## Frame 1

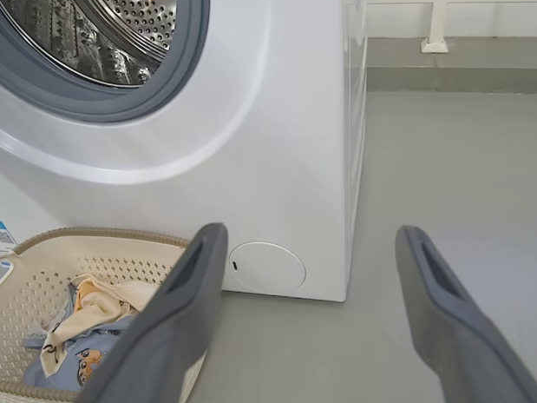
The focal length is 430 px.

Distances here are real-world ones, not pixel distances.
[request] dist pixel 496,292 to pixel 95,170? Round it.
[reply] around 0.55 m
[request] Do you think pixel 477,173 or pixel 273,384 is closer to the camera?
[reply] pixel 273,384
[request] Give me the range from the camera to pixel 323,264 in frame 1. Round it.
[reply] around 0.53 m
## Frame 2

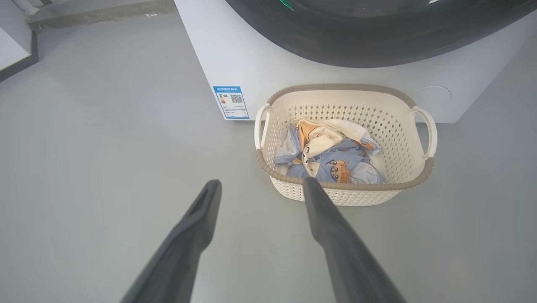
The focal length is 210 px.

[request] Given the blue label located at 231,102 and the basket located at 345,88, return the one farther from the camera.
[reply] the blue label
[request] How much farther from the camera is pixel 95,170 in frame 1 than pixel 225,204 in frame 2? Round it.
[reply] 0.10 m
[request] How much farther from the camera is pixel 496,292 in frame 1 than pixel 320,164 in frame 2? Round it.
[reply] 0.18 m
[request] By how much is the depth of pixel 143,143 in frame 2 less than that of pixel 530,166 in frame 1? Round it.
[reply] 0.23 m
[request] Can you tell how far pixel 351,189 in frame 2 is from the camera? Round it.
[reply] around 0.30 m
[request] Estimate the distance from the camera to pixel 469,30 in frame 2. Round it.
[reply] around 0.25 m
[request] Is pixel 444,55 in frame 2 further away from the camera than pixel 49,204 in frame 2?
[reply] no
